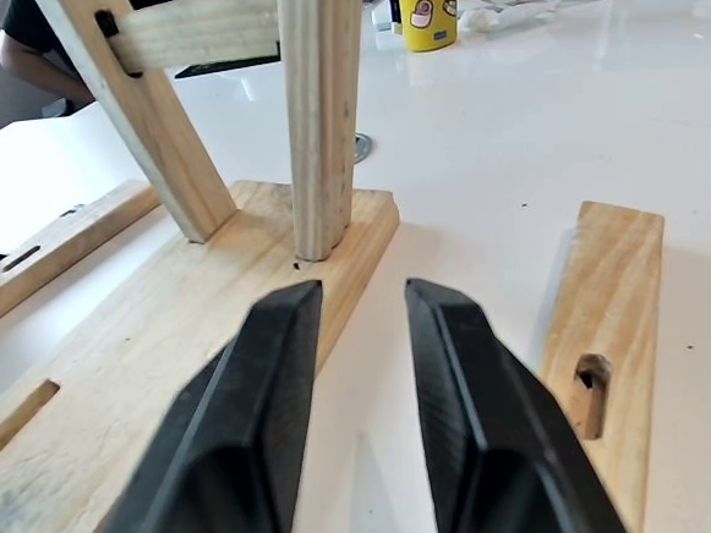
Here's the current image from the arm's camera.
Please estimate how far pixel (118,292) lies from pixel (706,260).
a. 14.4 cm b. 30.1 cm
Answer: b. 30.1 cm
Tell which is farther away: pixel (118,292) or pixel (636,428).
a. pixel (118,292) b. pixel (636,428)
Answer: a. pixel (118,292)
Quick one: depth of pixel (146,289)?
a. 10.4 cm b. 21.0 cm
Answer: b. 21.0 cm
